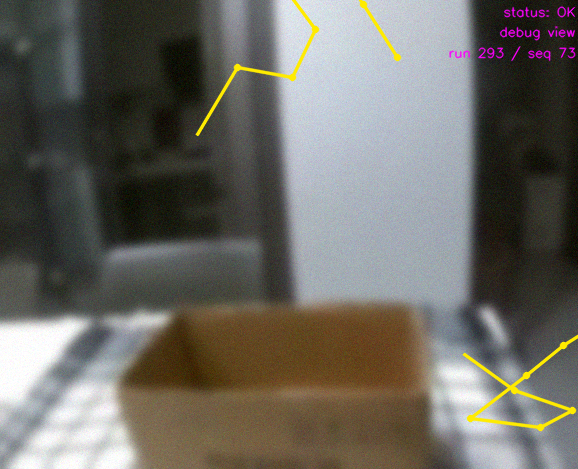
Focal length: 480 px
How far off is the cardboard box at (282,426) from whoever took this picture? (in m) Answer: 0.31
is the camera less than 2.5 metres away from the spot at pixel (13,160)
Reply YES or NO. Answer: YES.
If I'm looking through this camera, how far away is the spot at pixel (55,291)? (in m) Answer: 1.97
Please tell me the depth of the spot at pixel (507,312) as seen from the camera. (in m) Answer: 1.83
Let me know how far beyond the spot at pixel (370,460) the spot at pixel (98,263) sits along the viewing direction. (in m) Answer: 1.59
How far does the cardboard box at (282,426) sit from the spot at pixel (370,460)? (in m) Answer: 0.07
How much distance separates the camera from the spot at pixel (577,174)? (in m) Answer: 2.95
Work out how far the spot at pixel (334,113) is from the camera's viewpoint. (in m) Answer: 1.46
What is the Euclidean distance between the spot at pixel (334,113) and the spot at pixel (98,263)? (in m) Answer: 1.12
